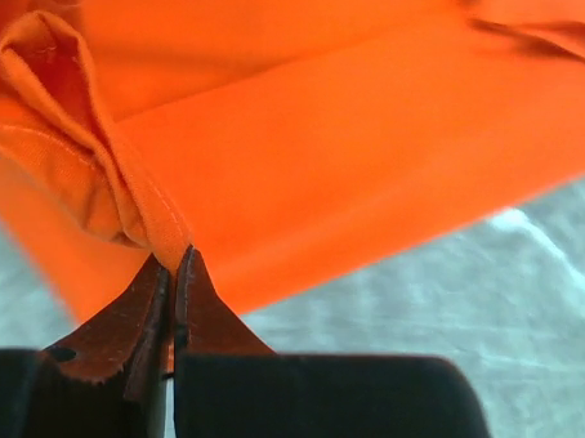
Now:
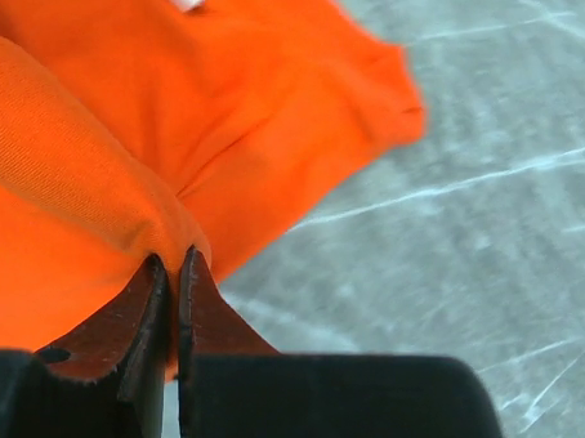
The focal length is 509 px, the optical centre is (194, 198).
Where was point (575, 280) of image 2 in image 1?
out of view
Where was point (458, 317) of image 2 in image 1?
out of view
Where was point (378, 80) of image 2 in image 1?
out of view
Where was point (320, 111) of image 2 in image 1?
out of view
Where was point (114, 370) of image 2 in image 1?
on the gripper
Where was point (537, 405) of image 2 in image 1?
out of view
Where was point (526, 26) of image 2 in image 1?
out of view
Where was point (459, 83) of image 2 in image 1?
out of view
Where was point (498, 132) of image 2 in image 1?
out of view
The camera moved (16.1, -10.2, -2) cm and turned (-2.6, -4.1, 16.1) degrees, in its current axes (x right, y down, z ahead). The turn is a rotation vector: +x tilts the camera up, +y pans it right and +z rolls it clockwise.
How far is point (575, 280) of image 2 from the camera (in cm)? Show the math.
In image 1: out of view, so can't triangulate
Estimated depth ≈ 28.2 cm
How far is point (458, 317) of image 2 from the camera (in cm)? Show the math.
In image 1: out of view, so can't triangulate
Estimated depth ≈ 28.0 cm
